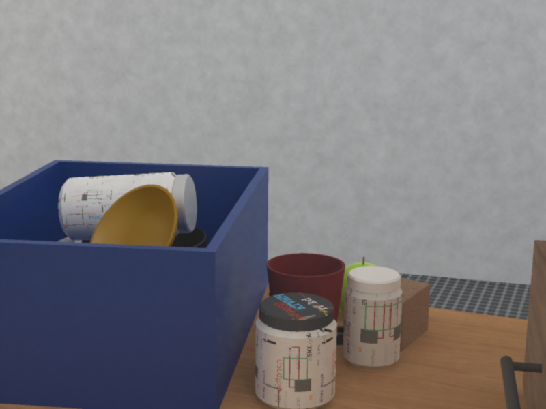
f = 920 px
Query: i need the depth for the spot at pixel (209, 223)
Result: 126.6 cm.
Query: Am I right that the spot at pixel (252, 314) is closer to the camera than the spot at pixel (321, 312), or not? Write 1 for yes and 0 for no.
Result: 0
Query: Estimate the extra distance from the camera to the spot at pixel (76, 217) compared with the spot at pixel (327, 307).
Result: 14.5 cm.
Query: What is the depth value of the jar seen at (295, 351)?
Result: 89.6 cm.
